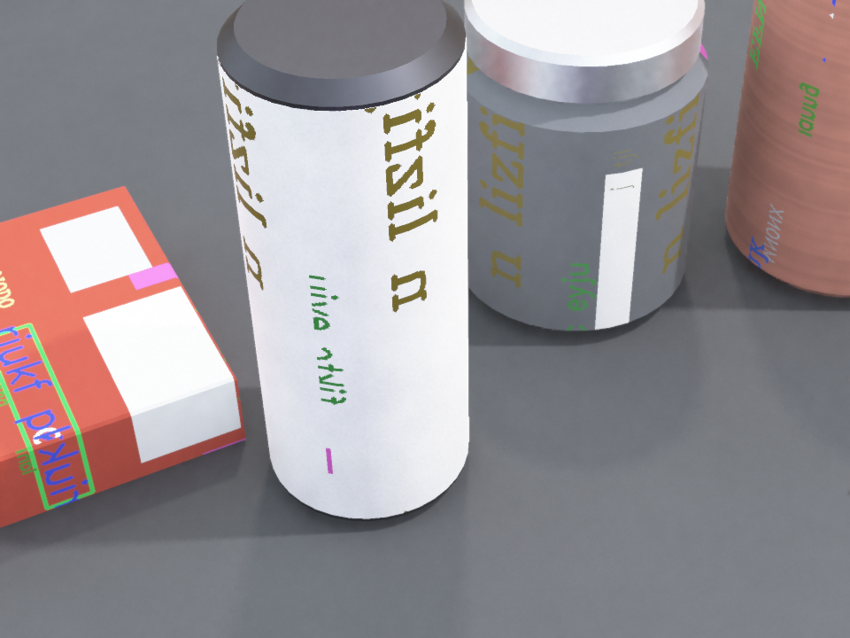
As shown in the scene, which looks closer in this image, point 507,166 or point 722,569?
point 722,569

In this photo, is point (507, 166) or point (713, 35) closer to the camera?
point (507, 166)

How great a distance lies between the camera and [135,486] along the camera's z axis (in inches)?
15.95

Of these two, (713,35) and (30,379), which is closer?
(30,379)

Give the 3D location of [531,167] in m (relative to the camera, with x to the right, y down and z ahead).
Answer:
(0.028, -0.040, 0.403)

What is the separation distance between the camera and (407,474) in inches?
15.00

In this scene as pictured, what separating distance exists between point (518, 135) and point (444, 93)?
3.36 inches

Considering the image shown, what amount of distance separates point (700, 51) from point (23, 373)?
0.201m

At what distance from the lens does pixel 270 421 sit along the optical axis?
38.6 centimetres

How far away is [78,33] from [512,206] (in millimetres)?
237

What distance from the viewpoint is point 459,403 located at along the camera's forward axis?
15.06 inches

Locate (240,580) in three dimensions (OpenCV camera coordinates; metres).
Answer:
(-0.046, 0.065, 0.381)

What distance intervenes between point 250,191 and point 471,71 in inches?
3.94

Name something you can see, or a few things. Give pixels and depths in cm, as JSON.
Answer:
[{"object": "can", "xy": [354, 243], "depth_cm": 32.8}]

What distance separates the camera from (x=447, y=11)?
0.325 metres

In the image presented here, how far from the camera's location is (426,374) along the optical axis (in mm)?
362

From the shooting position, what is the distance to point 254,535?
1.285ft

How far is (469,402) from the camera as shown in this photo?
0.426 metres
